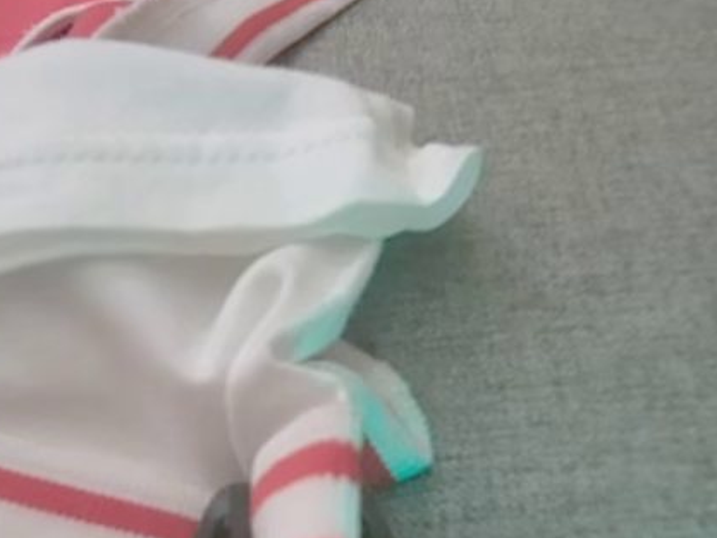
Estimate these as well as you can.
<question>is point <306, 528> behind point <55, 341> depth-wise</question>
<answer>no</answer>
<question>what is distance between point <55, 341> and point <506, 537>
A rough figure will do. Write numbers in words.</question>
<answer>six centimetres</answer>
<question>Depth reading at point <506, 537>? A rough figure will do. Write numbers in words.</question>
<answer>nine centimetres</answer>
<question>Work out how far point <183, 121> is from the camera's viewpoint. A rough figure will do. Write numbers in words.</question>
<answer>twelve centimetres</answer>
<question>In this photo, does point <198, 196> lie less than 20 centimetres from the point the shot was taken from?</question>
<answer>yes</answer>
